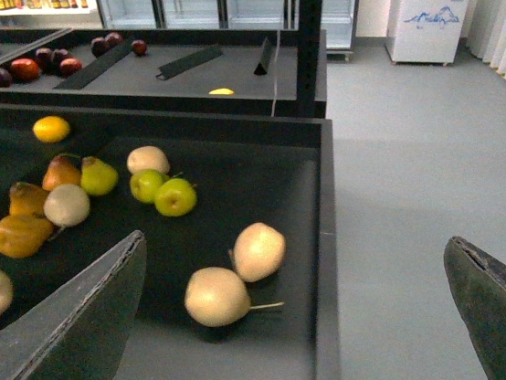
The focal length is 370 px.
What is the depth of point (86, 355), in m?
0.073
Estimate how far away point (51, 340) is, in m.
0.063
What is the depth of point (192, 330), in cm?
50.1
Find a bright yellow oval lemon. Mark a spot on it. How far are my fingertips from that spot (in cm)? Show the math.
Where the fingertips would meet: pixel (293, 247), depth: about 10.0 cm
Bright yellow oval lemon: pixel (52, 128), depth: about 93.6 cm
Forward = object depth - fingertip depth = 93.6 - 10.0 = 83.6 cm
Right of the fingertips: about -55.9 cm
Down from the fingertips: about -11.8 cm
Total distance = sqrt(forward^2 + right^2 + down^2) = sqrt(83.6^2 + (-55.9)^2 + (-11.8)^2) = 101.3 cm
